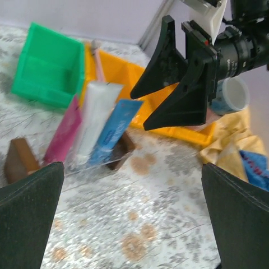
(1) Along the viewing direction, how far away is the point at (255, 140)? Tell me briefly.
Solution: It's roughly 0.680 metres from the lens.
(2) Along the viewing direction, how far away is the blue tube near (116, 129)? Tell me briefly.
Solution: It's roughly 0.371 metres from the lens.
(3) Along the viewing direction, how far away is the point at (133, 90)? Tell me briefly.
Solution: It's roughly 0.360 metres from the lens.
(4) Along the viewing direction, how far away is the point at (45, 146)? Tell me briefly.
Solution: It's roughly 0.421 metres from the lens.
